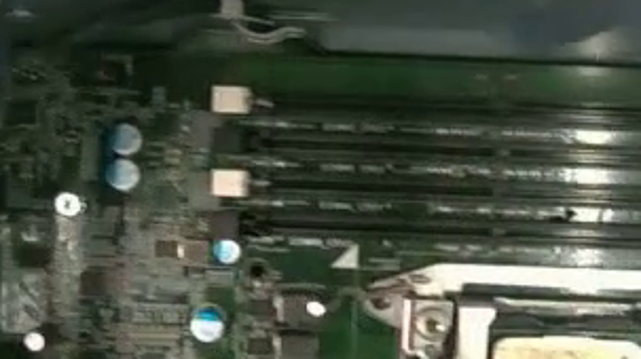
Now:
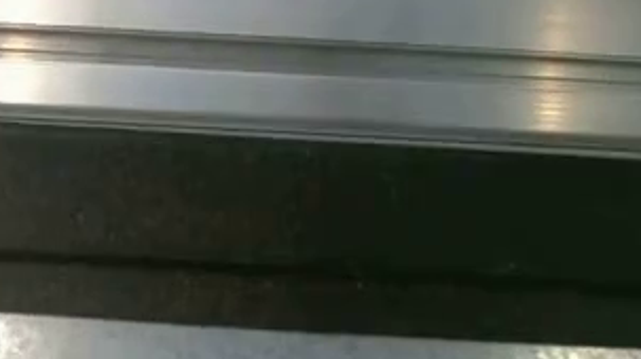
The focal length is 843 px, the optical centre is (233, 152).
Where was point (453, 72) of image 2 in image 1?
out of view
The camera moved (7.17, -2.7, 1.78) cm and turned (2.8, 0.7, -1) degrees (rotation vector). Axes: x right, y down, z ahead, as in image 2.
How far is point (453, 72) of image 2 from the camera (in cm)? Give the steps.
In image 1: out of view, so can't triangulate
Depth by eye ≈ 23.2 cm
